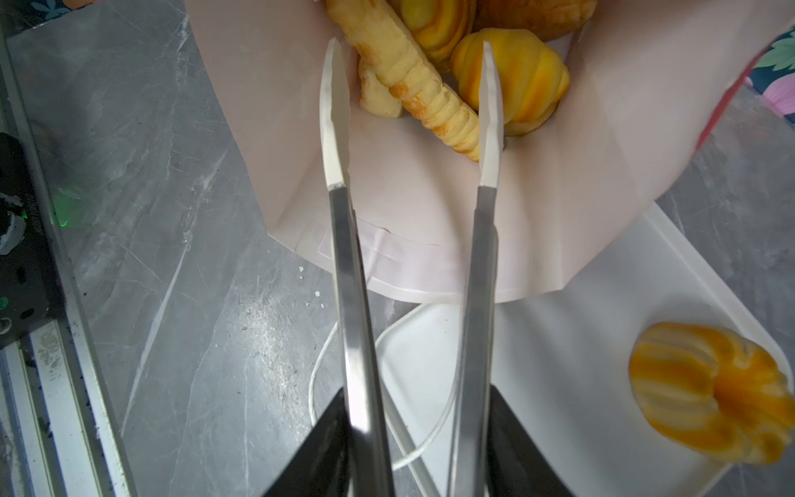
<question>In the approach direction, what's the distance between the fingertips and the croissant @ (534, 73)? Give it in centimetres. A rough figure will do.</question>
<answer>13</answer>
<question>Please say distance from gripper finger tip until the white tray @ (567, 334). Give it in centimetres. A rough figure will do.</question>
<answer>20</answer>
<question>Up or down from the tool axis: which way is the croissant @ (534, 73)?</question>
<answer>up</answer>
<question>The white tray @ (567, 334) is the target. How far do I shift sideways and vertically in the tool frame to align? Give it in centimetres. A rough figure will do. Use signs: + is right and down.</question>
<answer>14, 9</answer>
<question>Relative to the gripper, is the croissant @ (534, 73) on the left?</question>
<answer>no</answer>
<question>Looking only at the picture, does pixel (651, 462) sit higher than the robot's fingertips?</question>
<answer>no</answer>
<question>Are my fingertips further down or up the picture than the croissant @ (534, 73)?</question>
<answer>down</answer>
